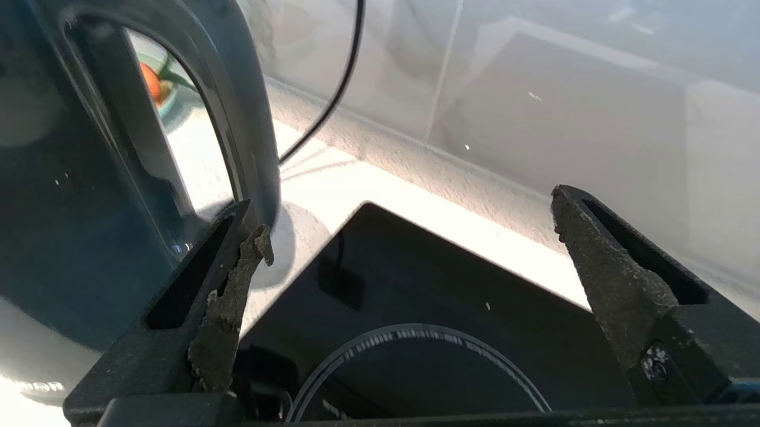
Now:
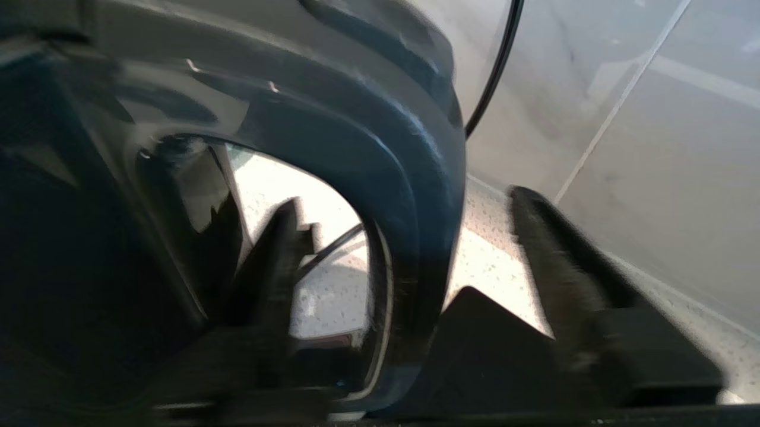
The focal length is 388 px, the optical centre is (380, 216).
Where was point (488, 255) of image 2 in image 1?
[388, 181]
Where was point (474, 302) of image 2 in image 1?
[374, 213]
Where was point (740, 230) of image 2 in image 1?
[541, 128]
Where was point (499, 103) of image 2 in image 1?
[374, 54]
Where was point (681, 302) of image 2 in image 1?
[523, 193]
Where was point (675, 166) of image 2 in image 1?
[494, 86]
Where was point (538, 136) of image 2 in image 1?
[406, 77]
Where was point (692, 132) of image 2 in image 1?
[497, 59]
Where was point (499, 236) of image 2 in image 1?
[394, 166]
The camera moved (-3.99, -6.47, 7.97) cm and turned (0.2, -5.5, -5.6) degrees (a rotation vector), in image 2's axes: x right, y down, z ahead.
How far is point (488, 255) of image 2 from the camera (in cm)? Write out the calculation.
Match in image 1: (388, 181)
Lens distortion: small
Without the rotation = (388, 181) rotated by (-0.2, 5.5, 5.6) degrees = (429, 185)
Parallax in y = 185 − 255 = -70 px
Pixels from centre = 185 − 216 = -31 px
Depth = (focal length × move down − pixels from centre × move ahead) / parallax = (388 × (-6.47) − (-31) × 7.97) / (-70) = (-2510.36 − (-247.07)) / (-70) = -2263.29 / (-70) = 32.3 cm
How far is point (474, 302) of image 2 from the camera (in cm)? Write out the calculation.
Match in image 1: (374, 213)
Lens distortion: small
Without the rotation = (374, 213) rotated by (-0.2, 5.5, 5.6) degrees = (412, 216)
Parallax in y = 216 − 302 = -86 px
Pixels from centre = 216 − 216 = 0 px
Depth = (focal length × move down − pixels from centre × move ahead) / parallax = (388 × (-6.47) − 0 × 7.97) / (-86) = (-2510.36 − 0) / (-86) = -2510.36 / (-86) = 29.2 cm
